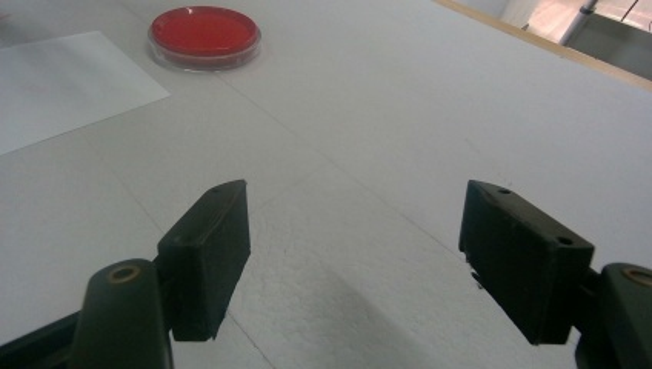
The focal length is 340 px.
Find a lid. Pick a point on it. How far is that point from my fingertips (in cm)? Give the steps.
Where the fingertips would meet: pixel (351, 203), depth ~ 11.2 cm
Lid: pixel (197, 31), depth ~ 24.6 cm
Ahead = object depth - fingertip depth = 24.6 - 11.2 = 13.4 cm
Right of the fingertips ~ -10.3 cm
Down from the fingertips ~ -12.0 cm
Straight-line distance = sqrt(ahead**2 + right**2 + down**2) = sqrt(13.4**2 + (-10.3)**2 + (-12.0)**2) = 20.7 cm
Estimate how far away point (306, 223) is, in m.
0.160
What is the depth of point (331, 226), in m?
0.160
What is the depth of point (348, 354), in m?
0.123
